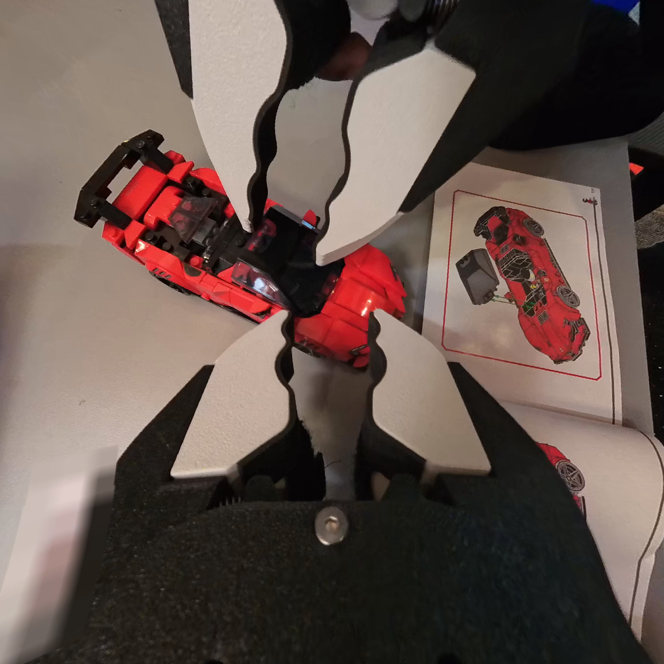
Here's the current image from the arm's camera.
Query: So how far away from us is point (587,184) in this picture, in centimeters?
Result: It's about 21.4 centimeters away.
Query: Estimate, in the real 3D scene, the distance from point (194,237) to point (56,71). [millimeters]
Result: It's about 203 millimeters.
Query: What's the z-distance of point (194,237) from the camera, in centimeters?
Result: It's 15.4 centimeters away.
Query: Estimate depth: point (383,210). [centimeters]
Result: Estimated at 10.0 centimeters.
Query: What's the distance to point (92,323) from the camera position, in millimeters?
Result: The depth is 167 millimeters.
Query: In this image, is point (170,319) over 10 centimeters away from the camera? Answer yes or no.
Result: yes
